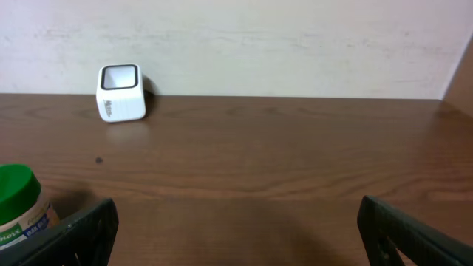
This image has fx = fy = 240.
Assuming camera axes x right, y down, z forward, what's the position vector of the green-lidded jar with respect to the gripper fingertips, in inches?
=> -7.2, 1.5, 4.5
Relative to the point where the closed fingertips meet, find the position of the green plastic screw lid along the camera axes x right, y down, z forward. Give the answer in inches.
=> -7.4, 0.5, 4.5
